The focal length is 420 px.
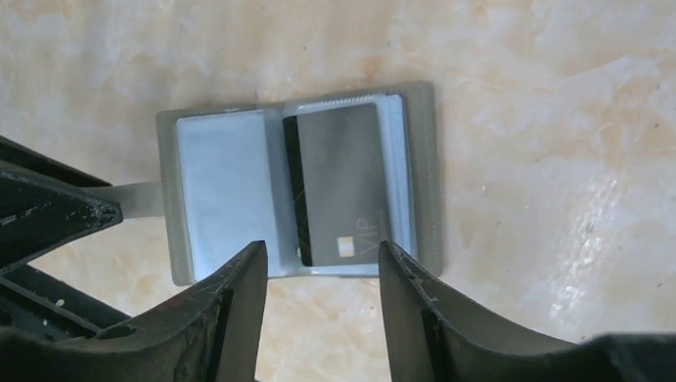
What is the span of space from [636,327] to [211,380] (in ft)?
0.697

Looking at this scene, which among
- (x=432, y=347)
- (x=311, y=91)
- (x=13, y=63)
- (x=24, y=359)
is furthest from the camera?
(x=13, y=63)

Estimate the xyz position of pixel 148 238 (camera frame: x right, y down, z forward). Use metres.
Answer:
(-0.131, 0.033, 0.291)

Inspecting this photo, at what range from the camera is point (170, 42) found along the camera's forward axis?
26.7 cm

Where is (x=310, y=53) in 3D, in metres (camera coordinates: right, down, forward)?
(-0.016, -0.078, 0.240)

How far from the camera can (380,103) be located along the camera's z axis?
0.710 ft

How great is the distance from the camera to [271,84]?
0.817 feet

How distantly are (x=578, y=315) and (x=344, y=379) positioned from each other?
0.444 feet

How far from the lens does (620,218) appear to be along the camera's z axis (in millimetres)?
201

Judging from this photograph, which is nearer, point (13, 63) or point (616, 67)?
point (616, 67)

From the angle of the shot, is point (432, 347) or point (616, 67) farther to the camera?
point (616, 67)

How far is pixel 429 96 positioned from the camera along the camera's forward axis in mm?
222

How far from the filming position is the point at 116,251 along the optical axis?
301 millimetres

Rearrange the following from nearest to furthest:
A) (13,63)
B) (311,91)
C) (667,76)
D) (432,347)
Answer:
(432,347) → (667,76) → (311,91) → (13,63)

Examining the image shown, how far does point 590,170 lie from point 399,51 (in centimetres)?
11.2

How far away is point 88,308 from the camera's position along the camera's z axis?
0.322 m

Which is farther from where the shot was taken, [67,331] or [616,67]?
[67,331]

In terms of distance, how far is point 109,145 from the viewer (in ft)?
0.957

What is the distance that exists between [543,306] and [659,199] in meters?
0.074

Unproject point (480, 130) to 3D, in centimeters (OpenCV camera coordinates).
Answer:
(7.3, -3.1, 21.6)

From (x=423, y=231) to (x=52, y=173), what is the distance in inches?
7.99

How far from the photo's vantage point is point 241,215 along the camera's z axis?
0.806 ft

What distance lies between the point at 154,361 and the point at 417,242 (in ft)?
0.616
